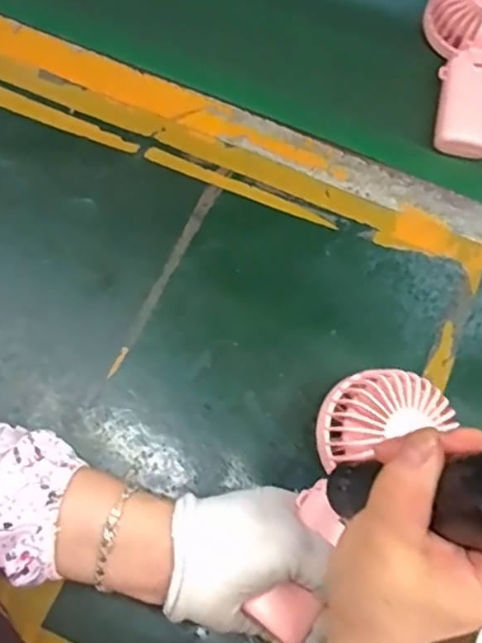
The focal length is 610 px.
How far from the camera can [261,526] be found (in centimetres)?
33.5

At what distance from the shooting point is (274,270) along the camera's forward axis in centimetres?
47.1

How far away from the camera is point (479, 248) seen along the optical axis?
49.0 cm

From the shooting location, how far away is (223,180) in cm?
49.2

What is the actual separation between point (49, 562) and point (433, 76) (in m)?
0.490

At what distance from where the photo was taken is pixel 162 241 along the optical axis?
1.552 feet

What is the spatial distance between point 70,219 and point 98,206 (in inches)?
0.98

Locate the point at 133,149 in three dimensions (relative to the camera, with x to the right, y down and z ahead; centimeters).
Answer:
(-9.1, -14.5, 49.8)

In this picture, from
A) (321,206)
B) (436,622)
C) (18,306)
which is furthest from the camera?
(321,206)

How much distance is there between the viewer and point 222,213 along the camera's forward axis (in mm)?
485

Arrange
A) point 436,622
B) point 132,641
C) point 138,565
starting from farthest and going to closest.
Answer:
point 132,641
point 138,565
point 436,622

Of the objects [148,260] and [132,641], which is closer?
[132,641]

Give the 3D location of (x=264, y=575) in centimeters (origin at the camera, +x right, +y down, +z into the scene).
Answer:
(1.2, 13.6, 33.2)

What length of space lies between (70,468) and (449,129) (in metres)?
0.393

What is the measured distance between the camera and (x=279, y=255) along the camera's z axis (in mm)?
476

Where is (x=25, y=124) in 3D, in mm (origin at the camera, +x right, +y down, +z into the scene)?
(-183, -168, 497)

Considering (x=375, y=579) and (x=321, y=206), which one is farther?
(x=321, y=206)

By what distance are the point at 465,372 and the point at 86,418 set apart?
0.280m

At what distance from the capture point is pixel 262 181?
49.6cm

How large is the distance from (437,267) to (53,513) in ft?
1.090

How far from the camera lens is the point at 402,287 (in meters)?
0.477
